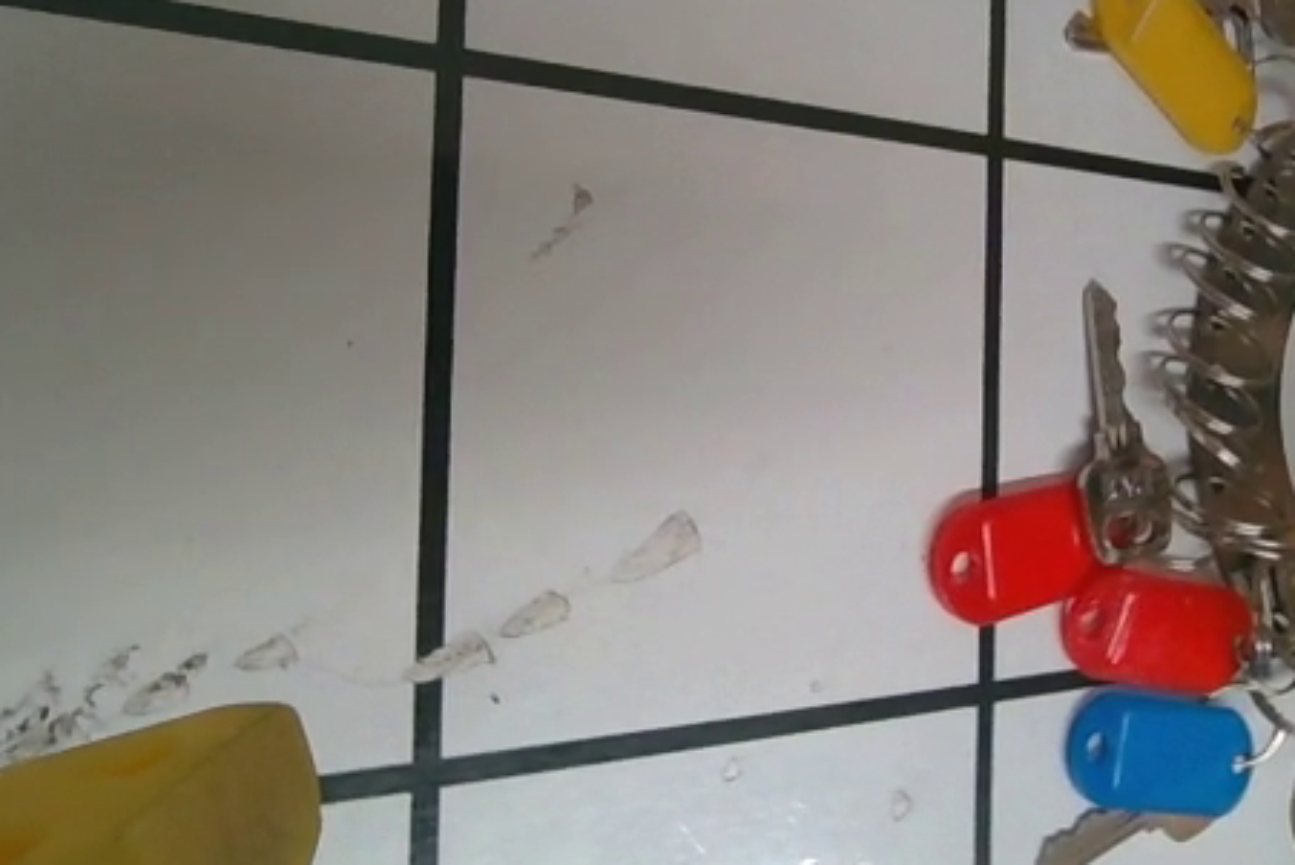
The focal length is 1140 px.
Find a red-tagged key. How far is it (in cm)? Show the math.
Location: (1144, 627)
Opposite edges: (1145, 688), (1165, 575)
Size in the image = √((1165 − 1145)² + (688 − 575)²) = 115 px
Physical size ≈ 2.2 cm
Depth = focal length × physical size ÷ size in the image = 1140 × 2.2 ÷ 115 = 21.8 cm
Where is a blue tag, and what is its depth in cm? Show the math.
Location: (1144, 754)
Opposite edges: (1152, 810), (1163, 696)
Size in the image = √((1163 − 1152)² + (810 − 696)²) = 115 px
Physical size ≈ 2.2 cm
Depth = focal length × physical size ÷ size in the image = 1140 × 2.2 ÷ 115 = 21.8 cm
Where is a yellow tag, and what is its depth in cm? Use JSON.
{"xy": [1170, 44], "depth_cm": 22.8}
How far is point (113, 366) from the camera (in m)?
0.139
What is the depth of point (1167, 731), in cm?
22.4
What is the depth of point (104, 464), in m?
0.138
